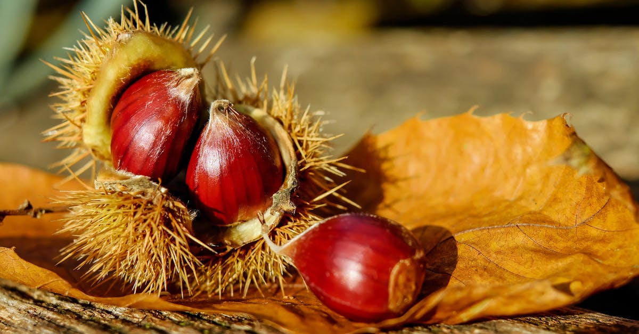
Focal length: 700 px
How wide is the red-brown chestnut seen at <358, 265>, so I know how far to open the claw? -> About 22 mm, judging by the image.
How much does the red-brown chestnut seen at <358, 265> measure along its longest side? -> Probably 35 mm.
